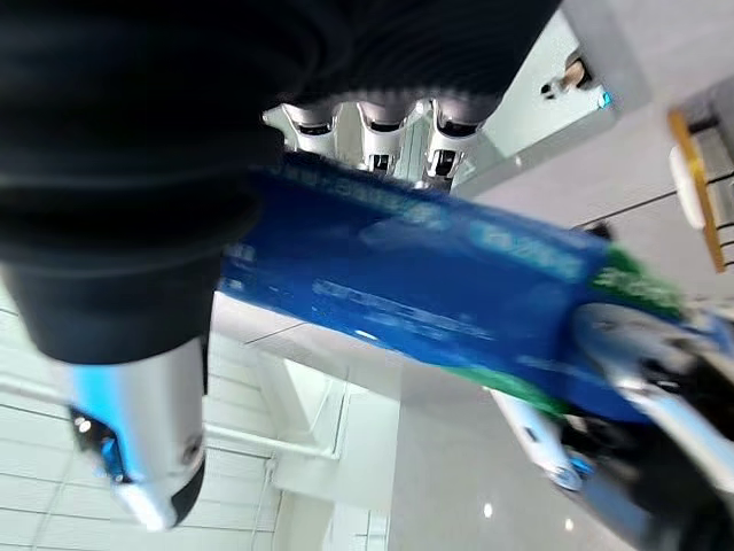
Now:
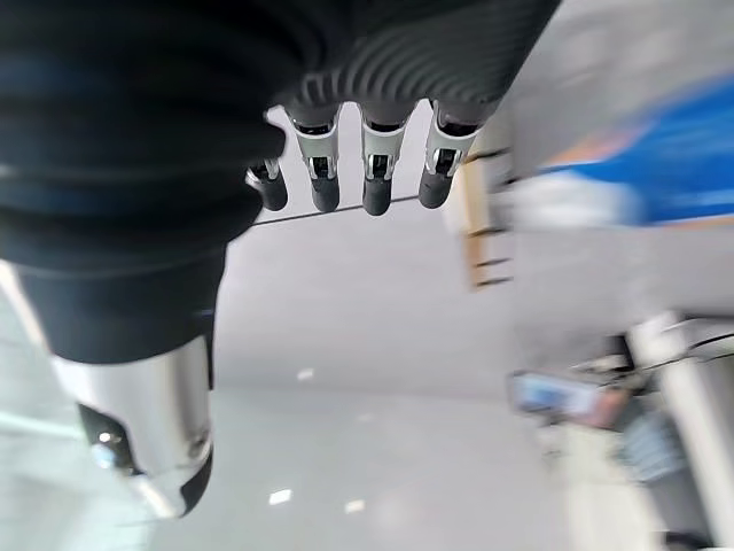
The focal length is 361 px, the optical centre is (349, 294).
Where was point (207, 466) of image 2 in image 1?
on the gripper
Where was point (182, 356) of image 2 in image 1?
on the gripper
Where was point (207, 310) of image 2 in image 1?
on the gripper
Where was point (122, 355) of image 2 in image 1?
on the gripper
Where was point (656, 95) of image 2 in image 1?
out of view
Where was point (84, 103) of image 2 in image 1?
on the gripper
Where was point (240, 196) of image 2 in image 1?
on the gripper
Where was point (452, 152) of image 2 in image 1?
on the gripper
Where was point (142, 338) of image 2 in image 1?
on the gripper
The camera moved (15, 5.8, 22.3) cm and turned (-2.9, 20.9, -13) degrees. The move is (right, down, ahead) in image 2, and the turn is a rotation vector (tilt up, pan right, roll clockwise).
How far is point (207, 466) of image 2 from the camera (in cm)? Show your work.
Match in image 1: it moves with the camera, so can't triangulate
Depth by eye ≈ 11.3 cm
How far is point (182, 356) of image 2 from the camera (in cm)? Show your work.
Match in image 1: it moves with the camera, so can't triangulate
Depth by eye ≈ 7.5 cm
